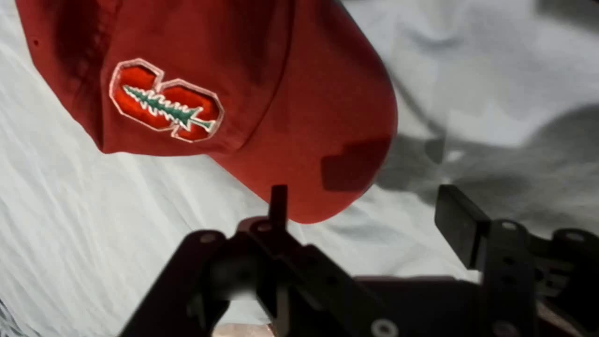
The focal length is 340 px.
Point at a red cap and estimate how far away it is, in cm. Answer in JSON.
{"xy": [317, 93], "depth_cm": 18.4}
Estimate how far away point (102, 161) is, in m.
0.353
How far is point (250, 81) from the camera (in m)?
0.174
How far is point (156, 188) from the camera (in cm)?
32.6
